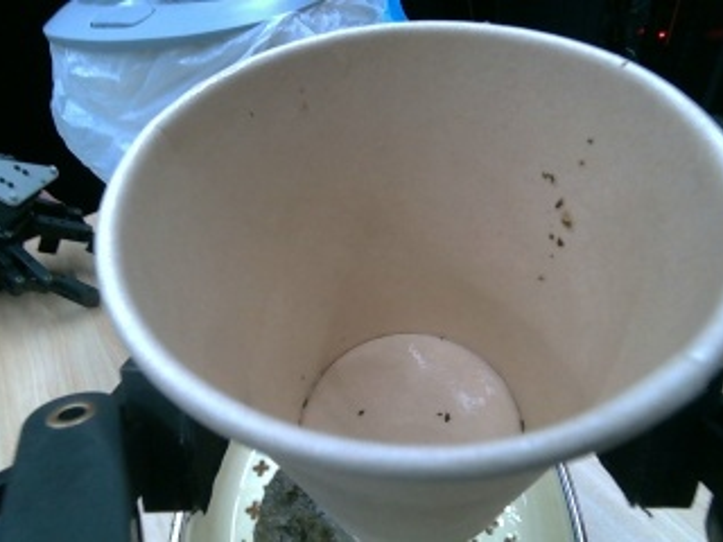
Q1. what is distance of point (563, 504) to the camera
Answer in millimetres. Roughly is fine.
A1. Approx. 173 mm.

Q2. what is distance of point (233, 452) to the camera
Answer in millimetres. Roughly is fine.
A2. Approx. 213 mm.

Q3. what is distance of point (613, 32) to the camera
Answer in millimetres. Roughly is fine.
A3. Approx. 1675 mm.

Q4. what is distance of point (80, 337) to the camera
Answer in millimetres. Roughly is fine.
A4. Approx. 438 mm.

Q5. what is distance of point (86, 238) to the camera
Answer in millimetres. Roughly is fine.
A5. Approx. 493 mm.

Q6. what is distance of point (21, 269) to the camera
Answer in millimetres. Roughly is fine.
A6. Approx. 430 mm.

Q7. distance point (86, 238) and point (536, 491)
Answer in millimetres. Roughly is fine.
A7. Approx. 476 mm.

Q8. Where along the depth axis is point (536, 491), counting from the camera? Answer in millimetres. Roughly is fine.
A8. Approx. 189 mm.

